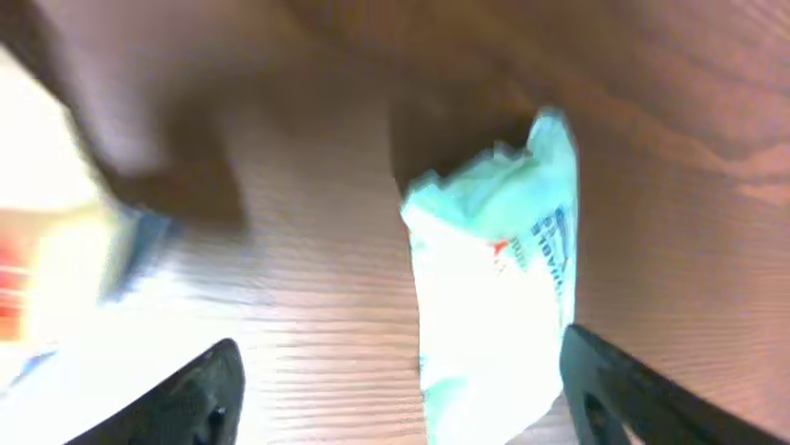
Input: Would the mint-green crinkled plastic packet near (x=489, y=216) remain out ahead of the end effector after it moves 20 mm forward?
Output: yes
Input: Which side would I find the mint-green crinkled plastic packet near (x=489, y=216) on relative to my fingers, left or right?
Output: right
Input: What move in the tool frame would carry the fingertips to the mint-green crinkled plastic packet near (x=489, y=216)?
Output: 30 mm to the right, 20 mm up, 42 mm forward
